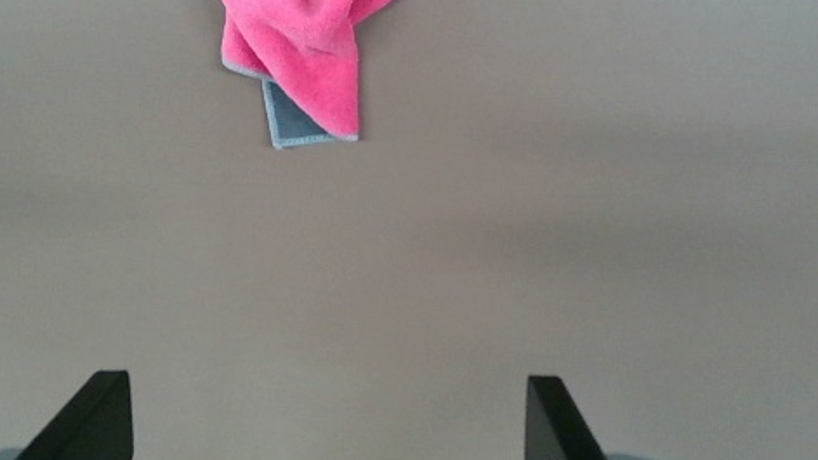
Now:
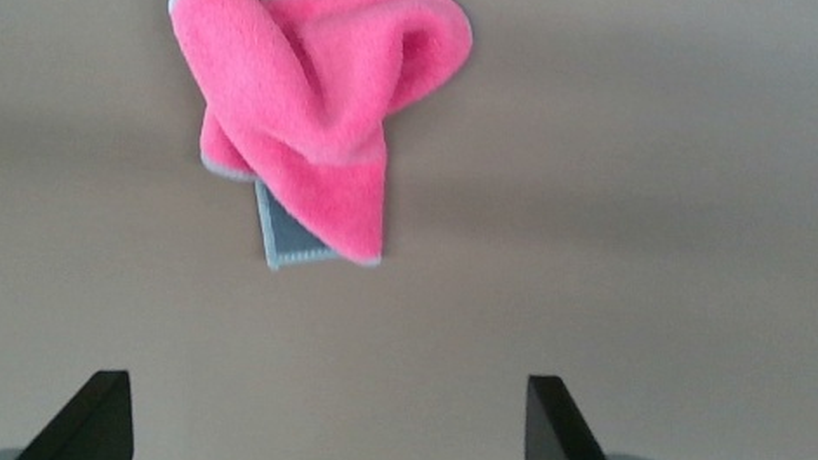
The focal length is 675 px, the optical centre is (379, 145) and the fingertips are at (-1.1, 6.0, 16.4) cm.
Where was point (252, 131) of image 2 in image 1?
[258, 23]
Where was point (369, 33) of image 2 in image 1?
out of view
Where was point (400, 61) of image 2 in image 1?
out of view
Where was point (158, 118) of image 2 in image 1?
[190, 39]
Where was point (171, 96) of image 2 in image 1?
[199, 21]
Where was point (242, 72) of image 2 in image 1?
out of view
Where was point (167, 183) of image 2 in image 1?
[196, 89]
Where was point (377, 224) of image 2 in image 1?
[354, 107]
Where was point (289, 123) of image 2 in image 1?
[284, 14]
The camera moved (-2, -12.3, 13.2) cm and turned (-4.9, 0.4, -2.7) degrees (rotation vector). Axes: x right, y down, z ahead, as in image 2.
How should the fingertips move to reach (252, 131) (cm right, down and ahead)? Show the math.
Match in image 1: (258, 23)
Lens distortion: small
Without the rotation = (258, 23) rotated by (4.9, -0.4, 2.7) degrees = (258, -44)
Shift in y = -44 - 131 = -175 px
Pixels from centre = -44 - 145 = -189 px
Depth = (focal length × move down - pixels from centre × move ahead) / shift = (675 × (-12.3) - (-189) × 13.2) / (-175) = (-8302.5 - (-2494.8)) / (-175) = -5807.7 / (-175) = 33.2 cm
Right of the camera = (x - centre x) × depth / focal length = (252 - 379) × 33.2 / 675 = -6.2 cm
Down from the camera = (y - centre y) × depth / focal length = (131 - 145) × 33.2 / 675 = -0.7 cm
Offset = (right, down, depth) - fingertips = (-6.2, -0.7, 33.2) - (-1.1, 6.0, 16.4) = (-5.1, -6.7, 16.8) cm
Would the fingertips close on that exact spot? no
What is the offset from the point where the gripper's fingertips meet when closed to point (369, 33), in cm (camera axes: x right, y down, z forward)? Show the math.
Match in image 1: out of view, so can't triangulate
Estimated depth ≈ 33.0 cm
Right of the camera = (x - centre x) × depth / focal length = (369 - 379) × 33.0 / 675 = -0.5 cm
Down from the camera = (y - centre y) × depth / focal length = (33 - 145) × 33.0 / 675 = -5.5 cm
Offset = (right, down, depth) - fingertips = (-0.5, -5.5, 33.0) - (-1.1, 6.0, 16.4) = (0.6, -11.5, 16.6) cm
Would the fingertips close on that exact spot? no
